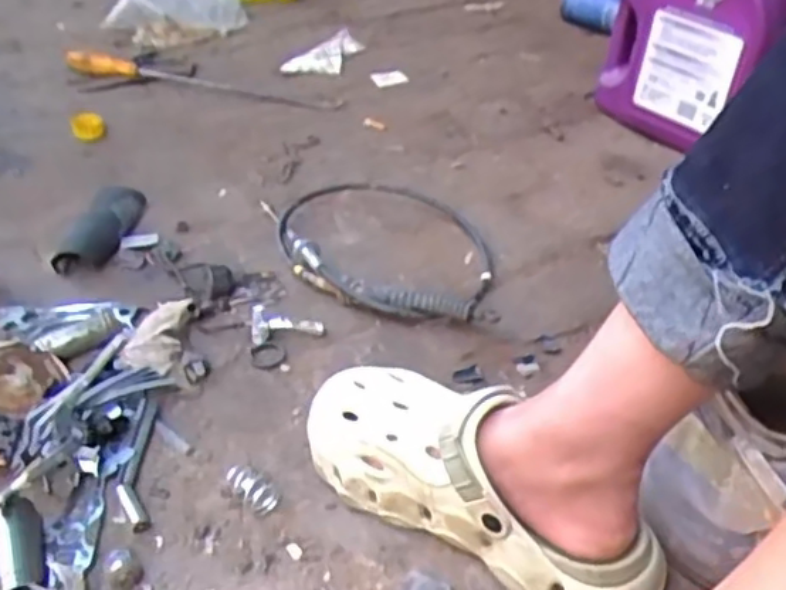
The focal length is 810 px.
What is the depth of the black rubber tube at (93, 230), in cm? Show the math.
Endpoints: (131, 187), (64, 275)
Actual span ≈ 11.0 cm
Apparent span = √((131 - 64)² + (275 - 187)²) = 111 px
Depth = focal length · actual span / apparent span = 810 · 11.0 / 111 = 80.3 cm
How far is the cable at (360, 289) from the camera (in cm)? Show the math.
Endpoints: (260, 206), (493, 265)
Actual span ≈ 24.2 cm
Apparent span = √((493 - 260)² + (265 - 206)²) = 240 px
Depth = focal length · actual span / apparent span = 810 · 24.2 / 240 = 81.7 cm
